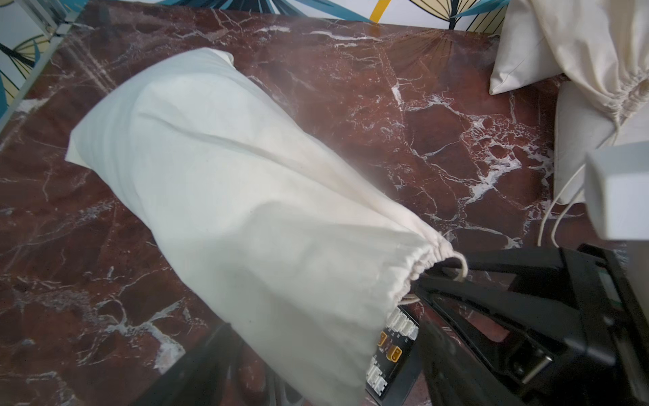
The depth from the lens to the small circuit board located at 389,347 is 0.190 meters.
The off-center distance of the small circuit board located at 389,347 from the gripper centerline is 0.055 meters to the right.
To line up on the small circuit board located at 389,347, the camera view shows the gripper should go down.
